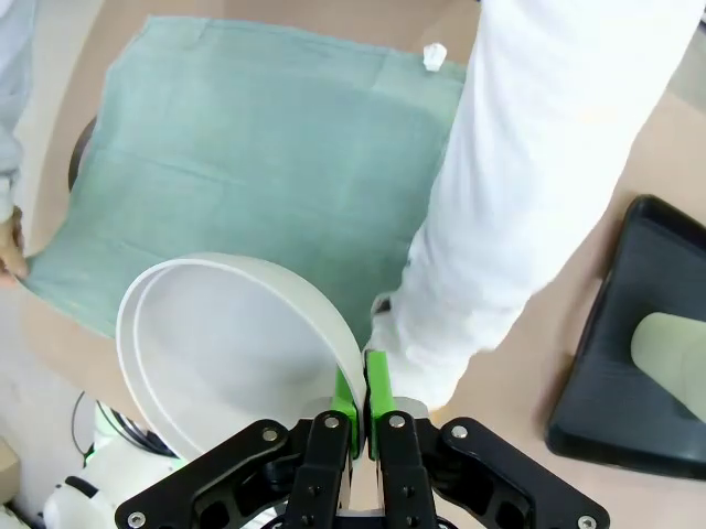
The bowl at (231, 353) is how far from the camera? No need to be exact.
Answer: about 0.17 m
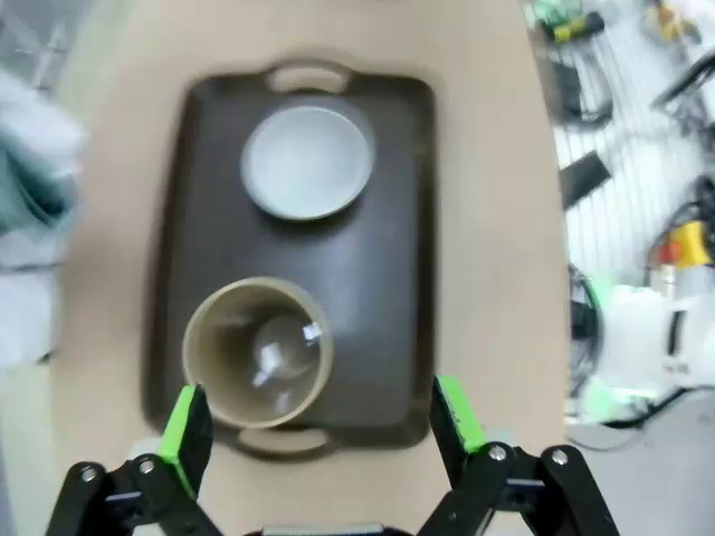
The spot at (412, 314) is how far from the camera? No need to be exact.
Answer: about 0.40 m
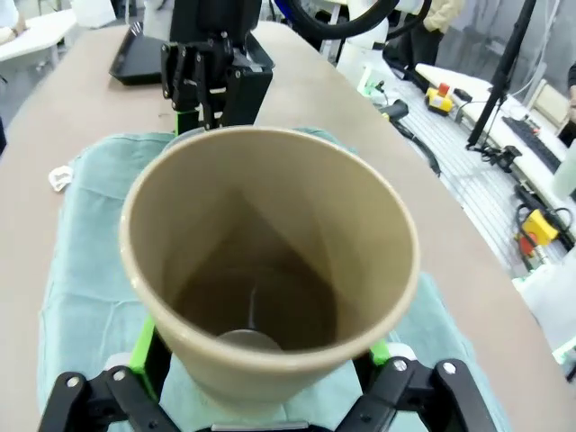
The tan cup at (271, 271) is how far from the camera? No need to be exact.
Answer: about 0.16 m
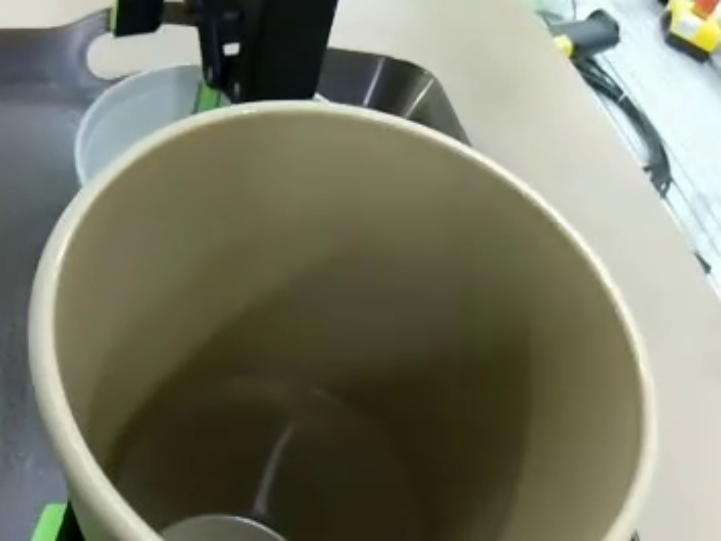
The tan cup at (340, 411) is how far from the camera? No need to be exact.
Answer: about 0.16 m
